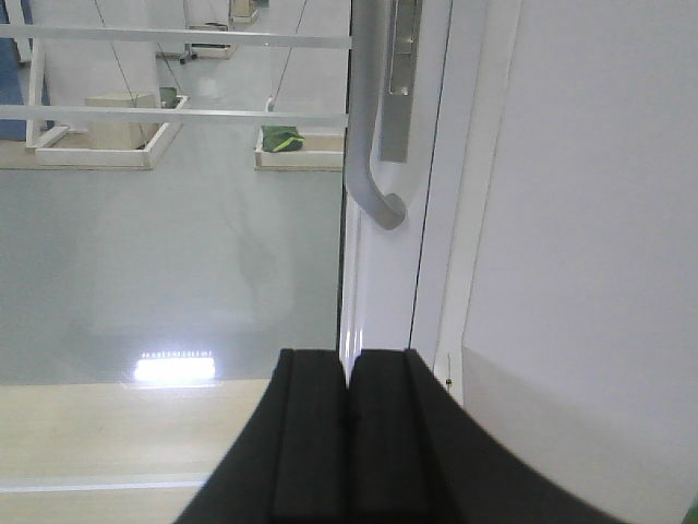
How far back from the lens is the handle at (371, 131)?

45.5 centimetres

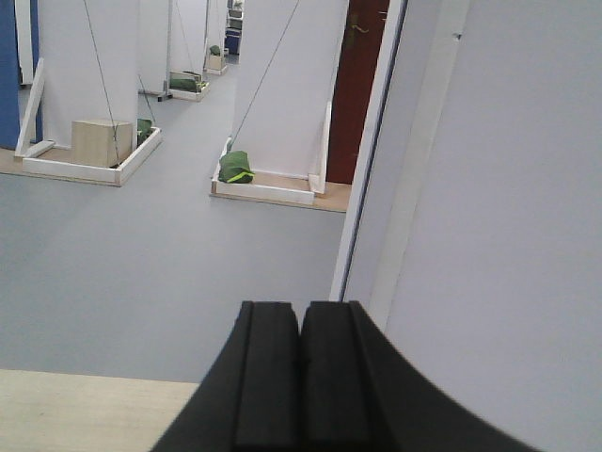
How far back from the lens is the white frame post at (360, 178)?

57.2 centimetres

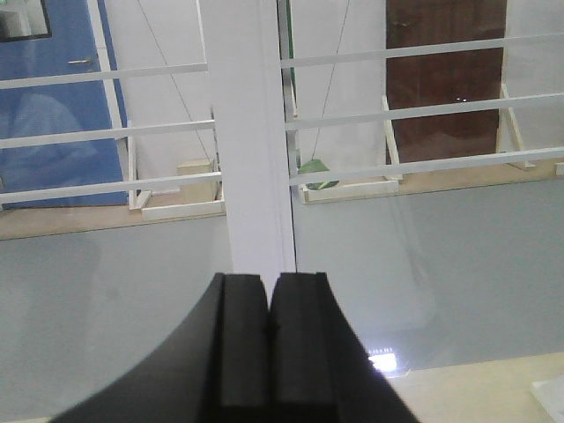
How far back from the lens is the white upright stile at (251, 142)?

45.9 centimetres

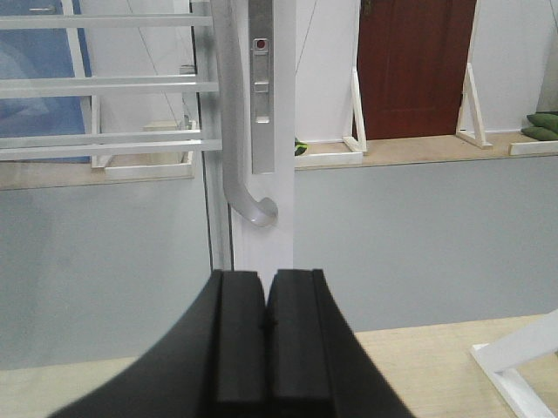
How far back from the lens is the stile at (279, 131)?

50.0 centimetres

